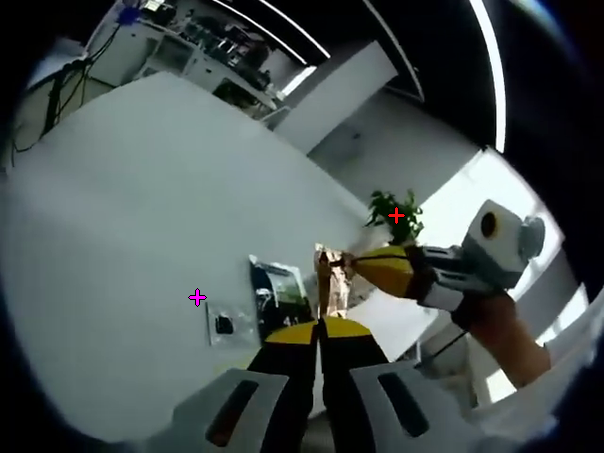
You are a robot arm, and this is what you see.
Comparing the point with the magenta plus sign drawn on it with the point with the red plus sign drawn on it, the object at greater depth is the point with the red plus sign drawn on it.
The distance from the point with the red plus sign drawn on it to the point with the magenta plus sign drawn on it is 1.000 m.
